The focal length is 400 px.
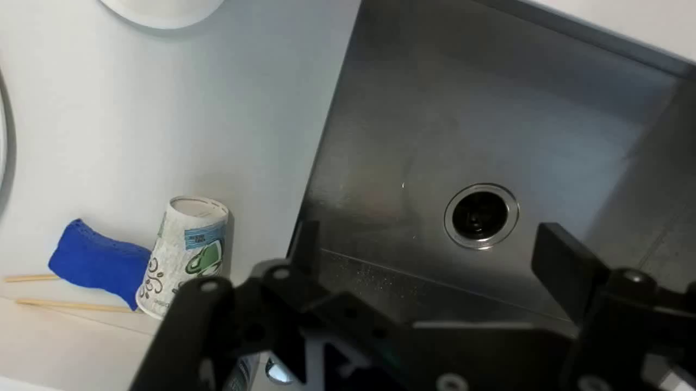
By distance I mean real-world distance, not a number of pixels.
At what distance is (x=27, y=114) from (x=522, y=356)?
0.514 metres

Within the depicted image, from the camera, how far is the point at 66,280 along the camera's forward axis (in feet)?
1.541

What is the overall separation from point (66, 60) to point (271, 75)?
20.2 centimetres

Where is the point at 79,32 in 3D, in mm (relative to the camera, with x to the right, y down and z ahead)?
(-260, -158, 384)

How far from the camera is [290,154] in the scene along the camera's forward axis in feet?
1.396

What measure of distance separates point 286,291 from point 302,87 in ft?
1.047

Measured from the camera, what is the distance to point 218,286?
108 mm

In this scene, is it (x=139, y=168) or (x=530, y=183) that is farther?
(x=530, y=183)

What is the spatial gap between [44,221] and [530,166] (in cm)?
58.6

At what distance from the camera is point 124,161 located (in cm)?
43.6

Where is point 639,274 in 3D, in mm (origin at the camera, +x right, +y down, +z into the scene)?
(84, 23, 116)

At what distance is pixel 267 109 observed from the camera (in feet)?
1.336

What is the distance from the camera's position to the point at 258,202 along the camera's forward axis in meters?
0.451

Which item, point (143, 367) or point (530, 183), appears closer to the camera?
point (143, 367)

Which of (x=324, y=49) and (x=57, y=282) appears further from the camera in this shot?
(x=57, y=282)

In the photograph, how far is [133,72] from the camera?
397 mm

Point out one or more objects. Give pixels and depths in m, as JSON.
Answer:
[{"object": "cup", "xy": [187, 249], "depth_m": 0.398}]

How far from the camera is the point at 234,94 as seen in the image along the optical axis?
1.319 feet
